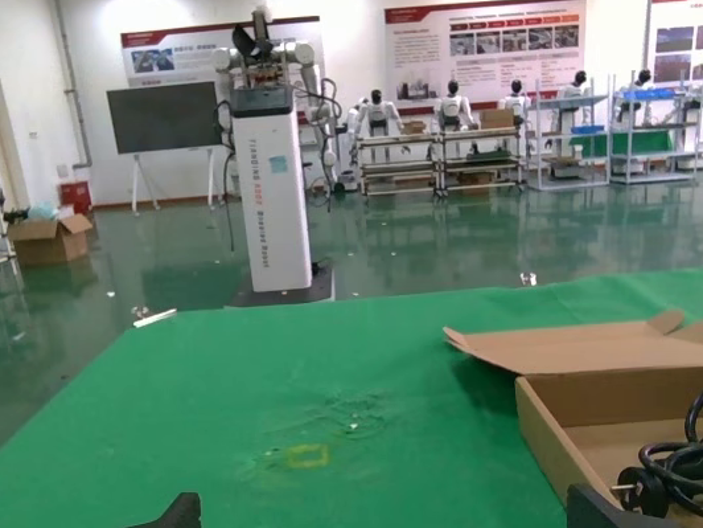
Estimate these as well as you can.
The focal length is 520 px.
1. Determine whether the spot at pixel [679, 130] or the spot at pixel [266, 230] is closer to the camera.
spot at pixel [266, 230]
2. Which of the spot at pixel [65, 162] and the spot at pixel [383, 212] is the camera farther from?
spot at pixel [65, 162]
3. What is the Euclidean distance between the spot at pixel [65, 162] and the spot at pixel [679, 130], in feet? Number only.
23.6
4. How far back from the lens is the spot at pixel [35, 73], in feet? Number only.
19.7
